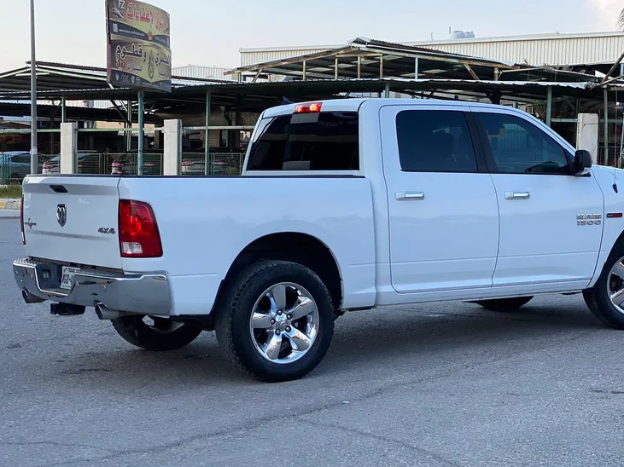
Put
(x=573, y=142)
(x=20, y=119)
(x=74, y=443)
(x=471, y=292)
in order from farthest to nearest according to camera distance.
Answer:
(x=20, y=119) → (x=573, y=142) → (x=471, y=292) → (x=74, y=443)

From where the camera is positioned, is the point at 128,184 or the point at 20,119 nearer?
the point at 128,184

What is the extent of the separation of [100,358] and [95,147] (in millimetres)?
38294

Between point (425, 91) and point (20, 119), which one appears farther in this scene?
point (20, 119)

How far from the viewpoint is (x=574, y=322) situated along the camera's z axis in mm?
8842

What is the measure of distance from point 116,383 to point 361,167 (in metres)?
2.30

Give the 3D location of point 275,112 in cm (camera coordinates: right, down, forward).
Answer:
(-30, -100, 805)

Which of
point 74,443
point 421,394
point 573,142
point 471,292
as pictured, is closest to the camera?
point 74,443

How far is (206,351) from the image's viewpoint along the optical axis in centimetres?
774

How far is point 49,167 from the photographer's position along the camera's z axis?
117ft

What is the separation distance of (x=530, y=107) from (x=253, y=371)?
3213 centimetres

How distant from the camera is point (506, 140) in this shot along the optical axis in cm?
772

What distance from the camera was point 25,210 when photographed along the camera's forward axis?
279 inches

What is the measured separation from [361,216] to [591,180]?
2.34 meters

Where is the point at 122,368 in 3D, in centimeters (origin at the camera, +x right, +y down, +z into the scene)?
(-139, 99, 713)

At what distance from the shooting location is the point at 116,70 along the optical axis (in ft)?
99.1

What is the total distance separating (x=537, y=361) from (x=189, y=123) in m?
41.0

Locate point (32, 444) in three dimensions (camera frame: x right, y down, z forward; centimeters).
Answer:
(-147, 111, 514)

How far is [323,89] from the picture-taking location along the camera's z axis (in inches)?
1196

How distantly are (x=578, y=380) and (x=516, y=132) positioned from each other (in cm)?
221

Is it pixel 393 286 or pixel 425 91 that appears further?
pixel 425 91

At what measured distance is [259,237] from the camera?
21.1ft

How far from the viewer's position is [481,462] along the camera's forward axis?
476cm
